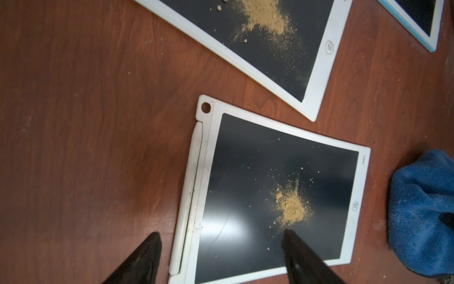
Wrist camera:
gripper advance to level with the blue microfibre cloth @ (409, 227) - 94 mm
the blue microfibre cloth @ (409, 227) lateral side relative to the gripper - right
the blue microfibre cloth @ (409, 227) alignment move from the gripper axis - 270 mm to the right, 113 mm down
